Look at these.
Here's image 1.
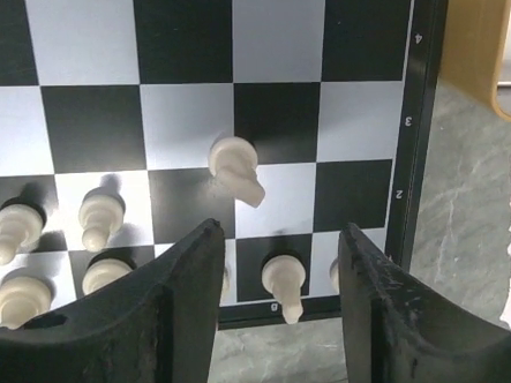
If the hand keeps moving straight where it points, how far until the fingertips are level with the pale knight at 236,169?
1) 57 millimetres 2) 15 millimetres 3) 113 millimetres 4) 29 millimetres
4

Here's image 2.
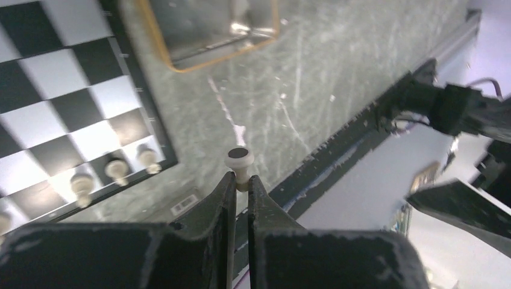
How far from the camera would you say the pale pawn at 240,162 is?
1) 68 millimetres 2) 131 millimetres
2

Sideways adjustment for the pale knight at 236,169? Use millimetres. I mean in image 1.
17 millimetres left

